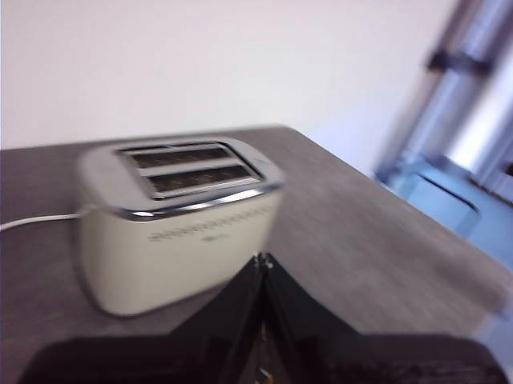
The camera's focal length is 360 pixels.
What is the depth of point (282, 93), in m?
1.127
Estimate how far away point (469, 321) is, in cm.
62.4
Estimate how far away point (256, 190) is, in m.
0.463
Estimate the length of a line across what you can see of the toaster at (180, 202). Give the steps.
Real size ≈ 21.8 cm
Opposite edges: (176, 139), (186, 296)
Apparent size = sqrt((186 - 176)^2 + (296 - 139)^2) = 157 px
